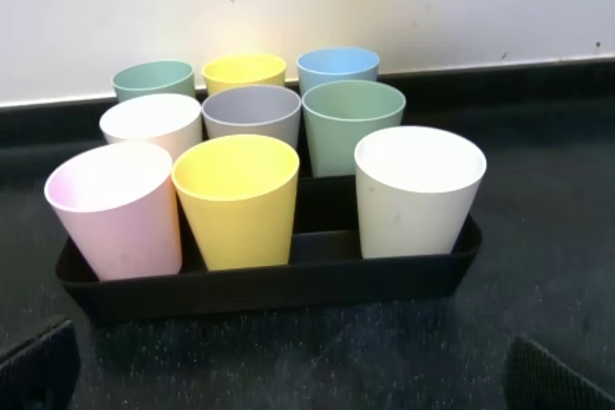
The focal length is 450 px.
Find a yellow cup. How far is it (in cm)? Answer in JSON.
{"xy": [236, 172], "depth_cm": 30.2}
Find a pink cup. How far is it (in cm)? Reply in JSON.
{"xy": [108, 191], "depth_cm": 29.8}
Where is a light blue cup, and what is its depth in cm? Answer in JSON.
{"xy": [340, 63], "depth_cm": 43.8}
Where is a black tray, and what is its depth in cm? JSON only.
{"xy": [327, 277], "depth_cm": 26.9}
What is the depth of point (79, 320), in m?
0.29
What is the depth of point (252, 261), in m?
0.27
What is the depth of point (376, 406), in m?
0.23
